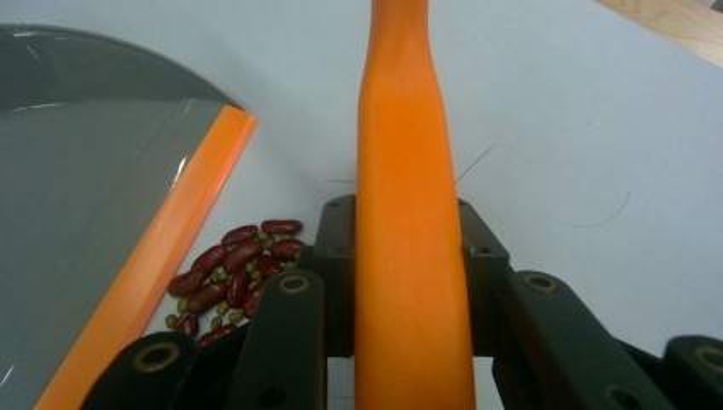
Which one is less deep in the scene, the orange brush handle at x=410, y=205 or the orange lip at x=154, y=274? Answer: the orange brush handle
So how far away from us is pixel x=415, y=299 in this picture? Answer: 73 millimeters
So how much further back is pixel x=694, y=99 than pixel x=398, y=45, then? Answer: 100 millimeters
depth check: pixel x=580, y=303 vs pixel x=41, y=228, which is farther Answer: pixel x=41, y=228
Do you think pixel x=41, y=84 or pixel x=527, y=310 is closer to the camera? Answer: pixel x=527, y=310
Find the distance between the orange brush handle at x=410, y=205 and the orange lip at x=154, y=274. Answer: 115 millimeters
